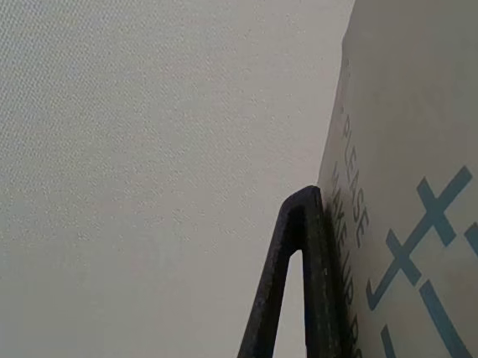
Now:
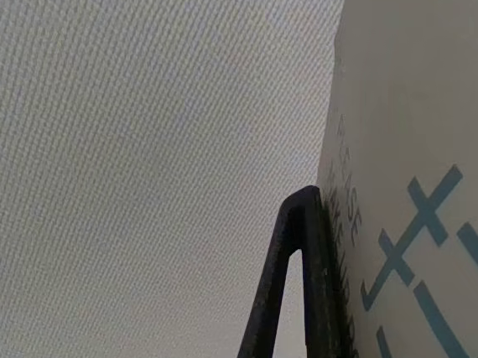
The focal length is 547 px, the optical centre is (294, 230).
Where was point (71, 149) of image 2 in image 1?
[200, 38]
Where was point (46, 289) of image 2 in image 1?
[159, 138]
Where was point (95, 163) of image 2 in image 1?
[209, 51]
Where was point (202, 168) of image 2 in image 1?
[264, 69]
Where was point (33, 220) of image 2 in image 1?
[168, 81]
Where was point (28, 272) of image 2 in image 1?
[154, 121]
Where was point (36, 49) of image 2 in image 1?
out of view
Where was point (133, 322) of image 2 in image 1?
[201, 183]
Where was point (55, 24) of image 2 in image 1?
out of view
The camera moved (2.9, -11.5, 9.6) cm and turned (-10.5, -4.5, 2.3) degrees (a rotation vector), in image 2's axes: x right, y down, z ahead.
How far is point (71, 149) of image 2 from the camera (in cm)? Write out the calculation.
In image 1: (200, 38)
Lens distortion: small
Corrected for the turn = (200, 38) rotated by (10.5, 4.5, -2.3) degrees = (227, -77)
Parallax in y = -77 − 149 = -226 px
Pixels from centre = -77 − 230 = -307 px
Depth = (focal length × move down − pixels from centre × move ahead) ÷ parallax = (547 × (-11.5) − (-307) × 9.6) ÷ (-226) = (-6290.5 − (-2947.2)) ÷ (-226) = -3343.3 ÷ (-226) = 14.8 cm
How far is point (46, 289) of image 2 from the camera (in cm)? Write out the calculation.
In image 1: (159, 138)
Lens distortion: small
Corrected for the turn = (159, 138) rotated by (10.5, 4.5, -2.3) degrees = (193, 38)
Parallax in y = 38 − 289 = -251 px
Pixels from centre = 38 − 230 = -192 px
Depth = (focal length × move down − pixels from centre × move ahead) ÷ parallax = (547 × (-11.5) − (-192) × 9.6) ÷ (-251) = (-6290.5 − (-1843.2)) ÷ (-251) = -4447.3 ÷ (-251) = 17.7 cm
